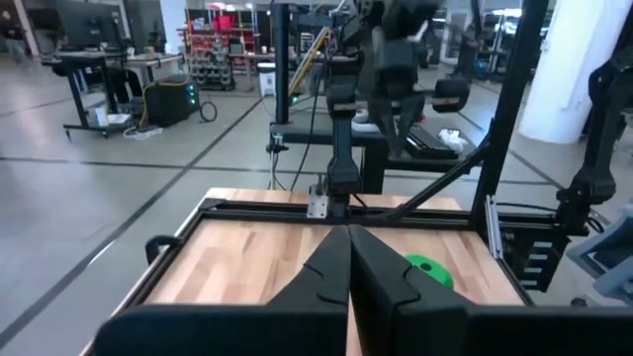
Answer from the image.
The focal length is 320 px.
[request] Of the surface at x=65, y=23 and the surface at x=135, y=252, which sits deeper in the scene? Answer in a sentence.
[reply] Of the surface at x=65, y=23 and the surface at x=135, y=252, the more remote from the camera is the surface at x=65, y=23.
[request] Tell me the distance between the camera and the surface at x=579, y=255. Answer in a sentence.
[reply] In camera coordinates, the surface at x=579, y=255 has a depth of 1.30 m.
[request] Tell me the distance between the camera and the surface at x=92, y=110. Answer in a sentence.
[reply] The surface at x=92, y=110 is at a depth of 4.25 m.
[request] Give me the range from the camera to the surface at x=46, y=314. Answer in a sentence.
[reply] The surface at x=46, y=314 appears at a camera distance of 1.61 m.
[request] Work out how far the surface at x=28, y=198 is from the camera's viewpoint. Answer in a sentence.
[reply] The image puts the surface at x=28, y=198 at a depth of 2.66 m.
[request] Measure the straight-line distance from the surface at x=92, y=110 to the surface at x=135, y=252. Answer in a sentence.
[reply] The surface at x=92, y=110 and the surface at x=135, y=252 sit about 3.20 m from each other.
